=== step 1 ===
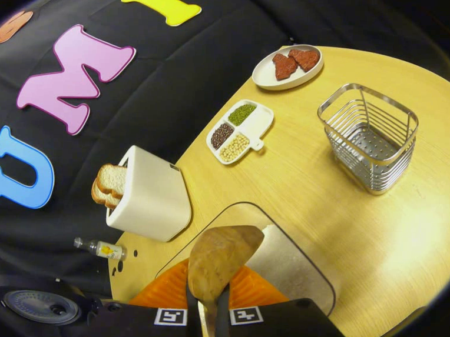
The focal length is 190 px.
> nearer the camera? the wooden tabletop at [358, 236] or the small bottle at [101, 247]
the wooden tabletop
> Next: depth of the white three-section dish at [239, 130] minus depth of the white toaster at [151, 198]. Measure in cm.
8.0 cm
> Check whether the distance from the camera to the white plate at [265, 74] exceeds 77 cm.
nope
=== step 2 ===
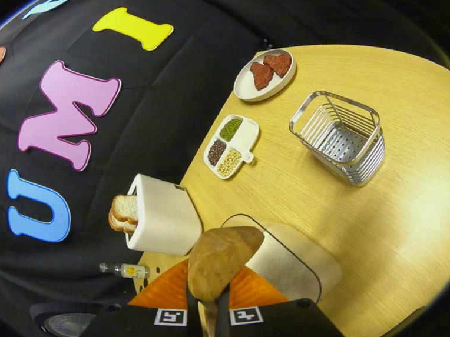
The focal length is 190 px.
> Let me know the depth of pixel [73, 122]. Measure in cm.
45.5 cm
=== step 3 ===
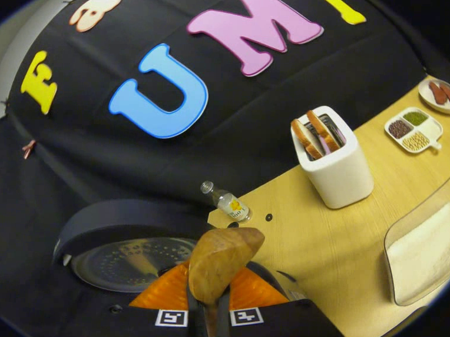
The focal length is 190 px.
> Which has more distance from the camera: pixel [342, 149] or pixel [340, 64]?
pixel [340, 64]
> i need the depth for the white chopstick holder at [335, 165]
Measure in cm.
29.7 cm
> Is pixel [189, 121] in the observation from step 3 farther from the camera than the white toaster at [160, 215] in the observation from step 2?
yep
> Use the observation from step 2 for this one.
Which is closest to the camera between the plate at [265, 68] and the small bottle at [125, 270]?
the plate
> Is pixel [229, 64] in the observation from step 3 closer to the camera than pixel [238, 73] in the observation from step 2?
yep
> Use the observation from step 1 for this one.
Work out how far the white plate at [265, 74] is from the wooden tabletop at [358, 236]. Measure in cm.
48.4 cm
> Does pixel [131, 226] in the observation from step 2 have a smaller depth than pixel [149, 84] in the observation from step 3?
yep
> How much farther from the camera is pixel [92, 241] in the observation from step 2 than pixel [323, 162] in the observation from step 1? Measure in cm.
34.5 cm
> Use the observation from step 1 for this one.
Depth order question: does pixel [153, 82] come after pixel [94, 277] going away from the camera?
nope
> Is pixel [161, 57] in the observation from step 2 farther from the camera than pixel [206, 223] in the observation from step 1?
yep
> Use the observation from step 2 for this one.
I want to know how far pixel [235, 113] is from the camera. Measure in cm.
51.1 cm
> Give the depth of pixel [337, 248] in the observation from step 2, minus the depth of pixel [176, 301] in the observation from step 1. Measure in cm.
12.7 cm
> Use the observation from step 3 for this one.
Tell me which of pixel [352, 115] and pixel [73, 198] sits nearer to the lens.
pixel [352, 115]
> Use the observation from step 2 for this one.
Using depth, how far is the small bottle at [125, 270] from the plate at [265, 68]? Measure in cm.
85.7 cm
